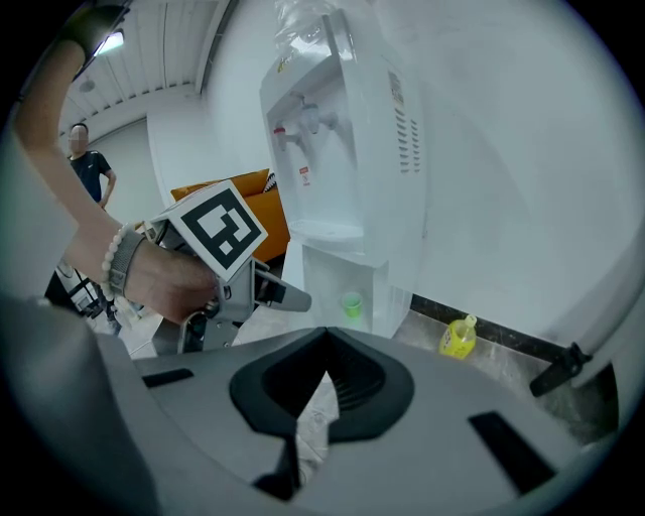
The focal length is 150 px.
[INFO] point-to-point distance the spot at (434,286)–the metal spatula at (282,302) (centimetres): Not in view
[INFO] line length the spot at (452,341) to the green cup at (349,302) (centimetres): 36
